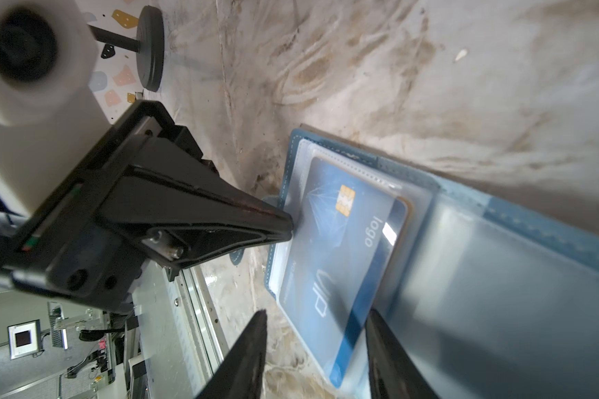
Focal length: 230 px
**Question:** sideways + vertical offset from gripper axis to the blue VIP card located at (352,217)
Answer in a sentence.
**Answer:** The alignment correction needed for the blue VIP card located at (352,217) in the gripper frame is 1.5 cm to the right and 3.4 cm up.

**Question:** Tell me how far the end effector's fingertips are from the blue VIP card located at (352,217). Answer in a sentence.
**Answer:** The gap from the gripper tips to the blue VIP card located at (352,217) is around 4.3 cm.

